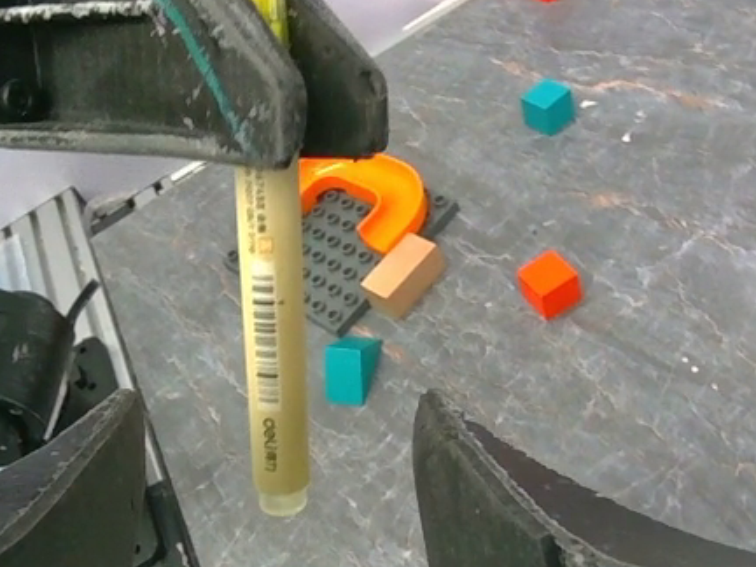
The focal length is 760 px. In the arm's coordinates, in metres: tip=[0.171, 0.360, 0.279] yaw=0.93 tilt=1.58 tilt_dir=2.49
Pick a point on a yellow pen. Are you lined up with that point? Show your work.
Yellow pen: at (270, 317)
Going straight down, the gripper lands at: (278, 404)
Offset right in the picture ≈ 0.007 m
Offset up in the picture ≈ 0.002 m
Picture right, in the arm's axes = (cos(yaw), sin(yaw)) = (cos(0.93), sin(0.93)) = (0.598, 0.802)
Picture up, in the arm's axes = (-sin(yaw), cos(yaw)) = (-0.802, 0.598)
Move = offset right * picture right + offset up * picture up = 0.007 * (0.598, 0.802) + 0.002 * (-0.802, 0.598) = (0.003, 0.007) m
New position = tip + move = (0.171, 0.360) + (0.003, 0.007) = (0.174, 0.367) m
Distance to move = sqrt(0.003^2 + 0.007^2) = 0.008 m
Lined up (within 0.02 m)? 0.008 < 0.02, so yes
